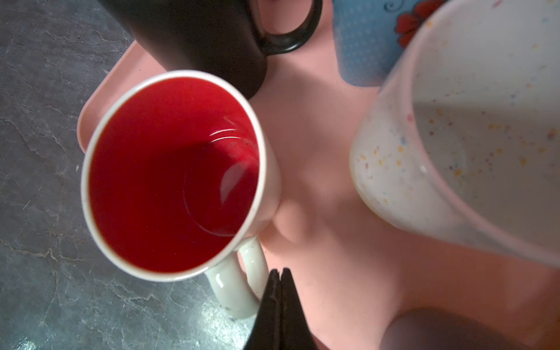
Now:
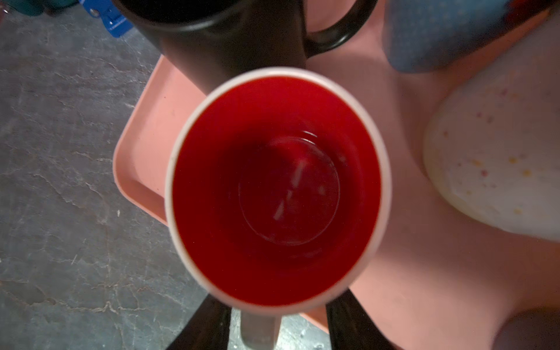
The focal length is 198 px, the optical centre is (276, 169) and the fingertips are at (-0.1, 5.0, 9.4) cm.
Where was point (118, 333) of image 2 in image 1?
[54, 279]
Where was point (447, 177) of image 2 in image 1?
[355, 173]
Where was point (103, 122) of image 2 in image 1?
[80, 83]
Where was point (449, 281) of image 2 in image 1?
[356, 273]
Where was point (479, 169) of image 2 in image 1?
[364, 162]
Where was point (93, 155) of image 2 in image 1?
[65, 111]
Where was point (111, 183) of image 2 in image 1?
[75, 139]
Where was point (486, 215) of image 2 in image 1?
[376, 207]
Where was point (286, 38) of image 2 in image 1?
[231, 35]
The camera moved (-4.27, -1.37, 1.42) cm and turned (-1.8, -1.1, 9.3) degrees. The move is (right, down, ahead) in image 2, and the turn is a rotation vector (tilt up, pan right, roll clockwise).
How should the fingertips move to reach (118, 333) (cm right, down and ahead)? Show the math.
Match in image 1: (54, 279)
Lens distortion: small, but non-square pixels can throw off triangulation
Depth ≈ 16.4 cm
Right of the camera ≈ -13.1 cm
Down from the camera ≈ 12.8 cm
From the fingertips = (right, down, depth) - fingertips = (-13.1, 12.8, 16.4) - (-0.1, 5.0, 9.4) = (-13.0, 7.8, 7.0) cm
If I closed now, would that point be between the fingertips? no
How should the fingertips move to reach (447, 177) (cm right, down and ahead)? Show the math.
Match in image 1: (355, 173)
Lens distortion: small
With the camera's turn undone = (355, 173) rotated by (1.8, 1.1, -9.3) degrees = (359, 154)
Parallax in x = 359 - 447 = -88 px
Pixels from centre = 359 - 276 = 83 px
Depth = (focal length * move right - pixels from centre * move ahead) / parallax = (198 * (-4.27) - 83 * 1.42) / (-88) = (-845.46 - 117.86) / (-88) = -963.32 / (-88) = 10.9 cm
Right of the camera = (x - centre x) * depth / focal length = (447 - 276) * 10.9 / 198 = 9.4 cm
Down from the camera = (y - centre y) * depth / focal length = (177 - 169) * 10.9 / 198 = 0.4 cm
From the fingertips = (right, down, depth) - fingertips = (9.4, 0.4, 10.9) - (-0.1, 5.0, 9.4) = (9.5, -4.6, 1.5) cm
If I closed now, would that point be between the fingertips? no
